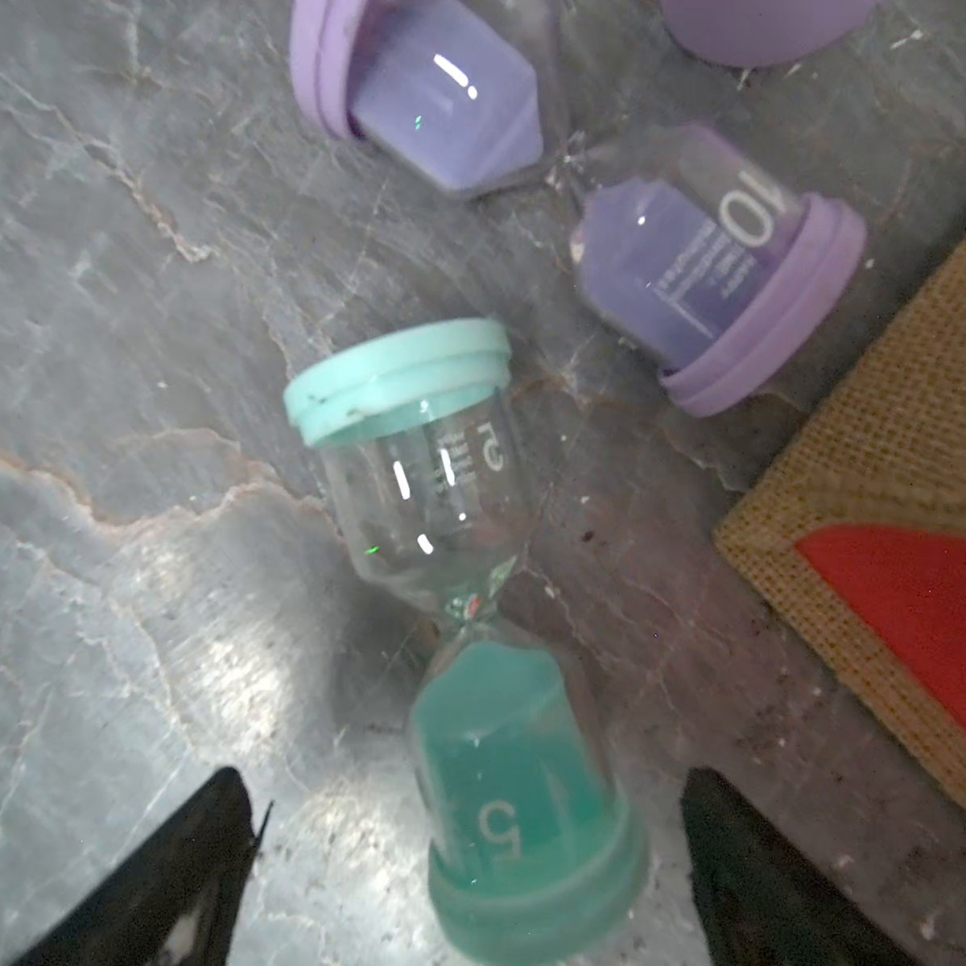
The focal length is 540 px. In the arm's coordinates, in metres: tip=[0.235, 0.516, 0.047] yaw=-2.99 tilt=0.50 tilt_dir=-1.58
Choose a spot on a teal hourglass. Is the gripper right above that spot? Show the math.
Teal hourglass: at (510, 787)
Spot straight below the gripper: (483, 792)
Gap right in the picture ≈ 0.005 m
Gap up in the picture ≈ 0.000 m
Picture right, in the arm's axes = (cos(yaw), sin(yaw)) = (cos(-2.99), sin(-2.99)) = (-0.989, -0.151)
Picture up, in the arm's axes = (-sin(yaw), cos(yaw)) = (0.151, -0.989)
Move = gap right × picture right + gap up × picture up = 0.005 × (-0.989, -0.151) + 0.000 × (0.151, -0.989) = (-0.005, -0.001) m
Goal = tip + move = (0.235, 0.516) + (-0.005, -0.001) = (0.230, 0.515) m
Distance to move = √((-0.005)² + (-0.001)²) = 0.005 m
Lined up (within 0.02 m)? 0.005 < 0.02, so yes
